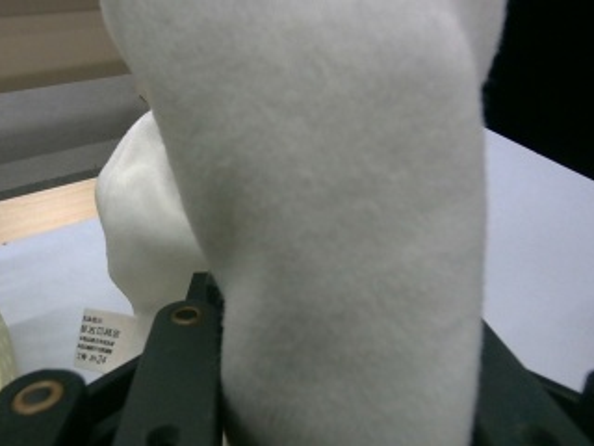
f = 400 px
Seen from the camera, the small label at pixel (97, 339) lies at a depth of 263 mm.
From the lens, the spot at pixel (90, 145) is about 1741 mm away.
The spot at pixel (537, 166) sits 521 mm from the camera.
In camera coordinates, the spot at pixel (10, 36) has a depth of 1229 mm.
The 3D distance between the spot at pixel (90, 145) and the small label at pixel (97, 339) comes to 1735 mm.
